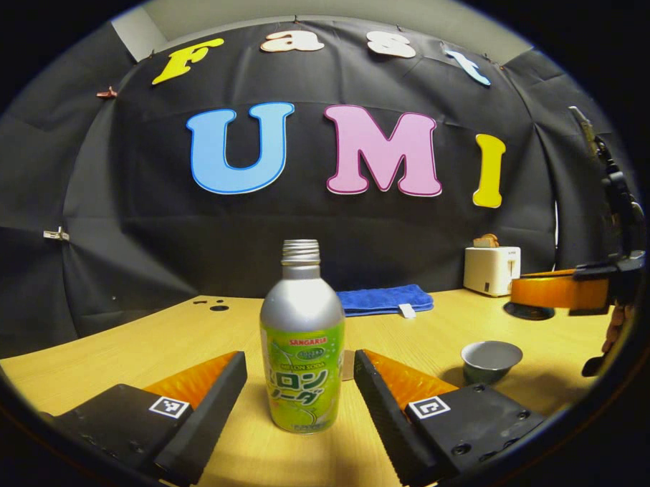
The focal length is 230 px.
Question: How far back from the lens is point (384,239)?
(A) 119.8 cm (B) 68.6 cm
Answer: (B)

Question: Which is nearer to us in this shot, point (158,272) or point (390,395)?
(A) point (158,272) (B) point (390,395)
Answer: (B)

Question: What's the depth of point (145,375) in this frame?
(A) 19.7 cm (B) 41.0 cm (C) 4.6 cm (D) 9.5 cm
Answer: (A)

